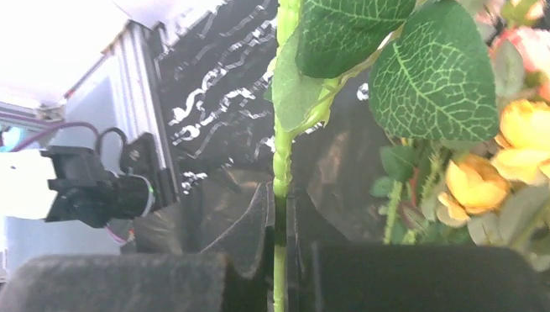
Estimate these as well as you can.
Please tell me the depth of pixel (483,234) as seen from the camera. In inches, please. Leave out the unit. 10.4
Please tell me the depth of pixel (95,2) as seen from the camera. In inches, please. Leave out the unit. 23.2
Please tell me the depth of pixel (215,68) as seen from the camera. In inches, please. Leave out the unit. 20.0
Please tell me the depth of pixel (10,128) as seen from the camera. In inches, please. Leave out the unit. 27.9
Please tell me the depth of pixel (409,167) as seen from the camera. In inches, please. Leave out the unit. 11.9
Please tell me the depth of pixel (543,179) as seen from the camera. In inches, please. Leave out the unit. 9.0
